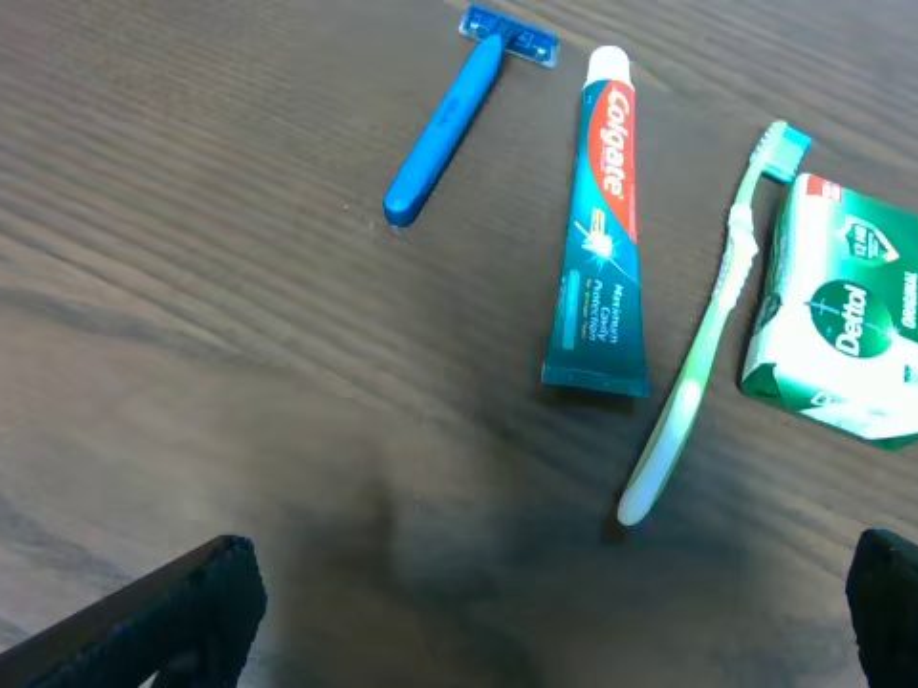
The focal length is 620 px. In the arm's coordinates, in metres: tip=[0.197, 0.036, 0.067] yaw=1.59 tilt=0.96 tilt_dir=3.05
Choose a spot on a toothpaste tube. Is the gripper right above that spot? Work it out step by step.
Toothpaste tube: pixel (597, 352)
Going straight down, the gripper lands at: (483, 612)
Error right in the picture ≈ 0.030 m
Error up in the picture ≈ 0.074 m
Picture right, in the arm's axes = (cos(yaw), sin(yaw)) = (cos(1.59), sin(1.59)) = (-0.019, 1.000)
Picture up, in the arm's axes = (-sin(yaw), cos(yaw)) = (-1.000, -0.019)
Move = error right · picture right + error up · picture up = 0.030 · (-0.019, 1.000) + 0.074 · (-1.000, -0.019) = (-0.075, 0.029) m
Goal = tip + move = (0.197, 0.036) + (-0.075, 0.029) = (0.122, 0.065) m
Length of the move = √((-0.075)² + 0.029²) = 0.080 m
Lined up (within 0.02 m)? 0.080 ≥ 0.02, so no
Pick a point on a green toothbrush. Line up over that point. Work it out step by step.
Green toothbrush: pixel (785, 144)
Going straight down, the gripper lands at: (483, 612)
Error right in the picture ≈ 0.112 m
Error up in the picture ≈ 0.179 m
Picture right, in the arm's axes = (cos(yaw), sin(yaw)) = (cos(1.59), sin(1.59)) = (-0.019, 1.000)
Picture up, in the arm's axes = (-sin(yaw), cos(yaw)) = (-1.000, -0.019)
Move = error right · picture right + error up · picture up = 0.112 · (-0.019, 1.000) + 0.179 · (-1.000, -0.019) = (-0.181, 0.109) m
Goal = tip + move = (0.197, 0.036) + (-0.181, 0.109) = (0.016, 0.145) m
Length of the move = √((-0.181)² + 0.109²) = 0.211 m
Lined up already (within 0.02 m)? 0.211 ≥ 0.02, so no
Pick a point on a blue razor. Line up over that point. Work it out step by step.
Blue razor: pixel (503, 35)
Going straight down, the gripper lands at: (483, 612)
Error right in the picture ≈ -0.005 m, after correcting for the viewing angle (in raw pixels, the point is right of the landing spot)
Error up in the picture ≈ 0.219 m
Picture right, in the arm's axes = (cos(yaw), sin(yaw)) = (cos(1.59), sin(1.59)) = (-0.019, 1.000)
Picture up, in the arm's axes = (-sin(yaw), cos(yaw)) = (-1.000, -0.019)
Move = error right · picture right + error up · picture up = -0.005 · (-0.019, 1.000) + 0.219 · (-1.000, -0.019) = (-0.219, -0.009) m
Goal = tip + move = (0.197, 0.036) + (-0.219, -0.009) = (-0.022, 0.027) m
Length of the move = √((-0.219)² + (-0.009)²) = 0.219 m
Lined up already (within 0.02 m)? 0.219 ≥ 0.02, so no
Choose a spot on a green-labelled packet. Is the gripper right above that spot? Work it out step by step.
Green-labelled packet: pixel (844, 350)
Going straight down, the gripper lands at: (483, 612)
Error right in the picture ≈ 0.102 m
Error up in the picture ≈ 0.073 m
Picture right, in the arm's axes = (cos(yaw), sin(yaw)) = (cos(1.59), sin(1.59)) = (-0.019, 1.000)
Picture up, in the arm's axes = (-sin(yaw), cos(yaw)) = (-1.000, -0.019)
Move = error right · picture right + error up · picture up = 0.102 · (-0.019, 1.000) + 0.073 · (-1.000, -0.019) = (-0.075, 0.101) m
Goal = tip + move = (0.197, 0.036) + (-0.075, 0.101) = (0.122, 0.137) m
Length of the move = √((-0.075)² + 0.101²) = 0.126 m
Lined up (within 0.02 m)? 0.126 ≥ 0.02, so no
